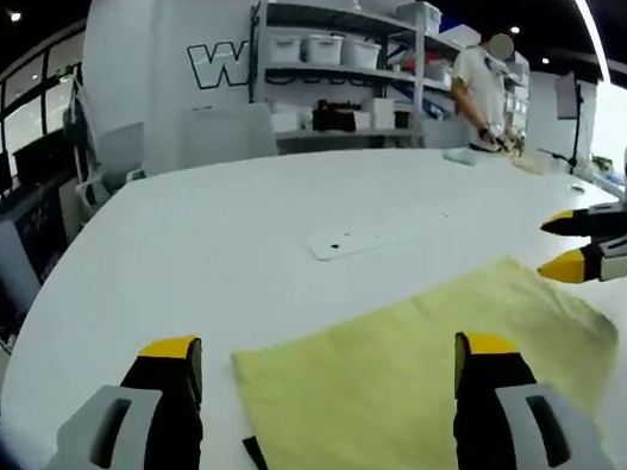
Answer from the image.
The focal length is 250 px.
Q1. Work out how much farther the surface at column 196, row 121 lies from the camera than the surface at column 251, row 389 does. Roughly is fine. Use a full sentence.
A1. Measured from the camera, the surface at column 196, row 121 sits behind the surface at column 251, row 389 by 30 in.

Q2. Work out how much farther the surface at column 319, row 77 lies from the camera than the surface at column 516, row 131 does. Roughly is fine. Use a full sentence.
A2. Measured from the camera, the surface at column 319, row 77 sits behind the surface at column 516, row 131 by 46 in.

Q3. Work out how much farther the surface at column 490, row 77 lies from the camera than the surface at column 303, row 342 does. Roughly is fine. Use a full sentence.
A3. Measured from the camera, the surface at column 490, row 77 sits behind the surface at column 303, row 342 by 32 in.

